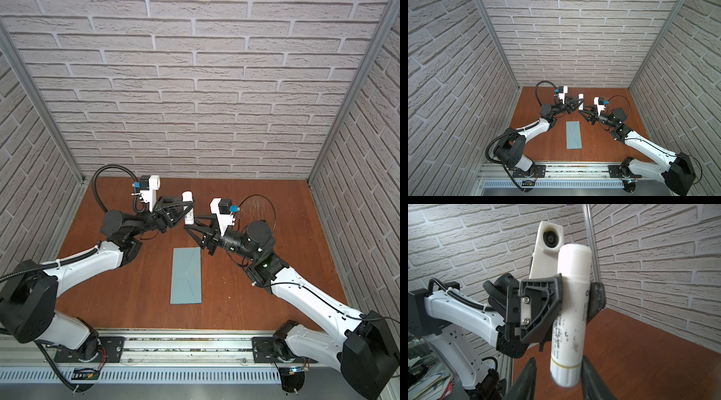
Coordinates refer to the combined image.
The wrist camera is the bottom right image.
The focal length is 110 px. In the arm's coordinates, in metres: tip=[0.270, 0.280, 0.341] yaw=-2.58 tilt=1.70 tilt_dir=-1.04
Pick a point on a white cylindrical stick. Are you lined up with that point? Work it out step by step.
White cylindrical stick: at (571, 314)
Going straight down, the gripper lands at: (556, 362)
Gap right in the image: about 0.023 m
Gap up in the image: about -0.009 m, after correcting for the viewing angle (in raw pixels, the point is above the landing spot)
Image right, in the arm's axes = (cos(yaw), sin(yaw)) = (cos(-2.58), sin(-2.58)) = (-0.846, -0.533)
Image up, in the arm's axes = (-sin(yaw), cos(yaw)) = (0.533, -0.846)
Move = gap right * image right + gap up * image up = 0.023 * (-0.846, -0.533) + (-0.009) * (0.533, -0.846) = (-0.024, -0.005) m
New position = tip + move = (0.270, 0.280) + (-0.024, -0.005) = (0.246, 0.275) m
Length of the move = sqrt((-0.024)^2 + (-0.005)^2) = 0.025 m
Lined up (within 0.02 m)? 0.025 >= 0.02, so no
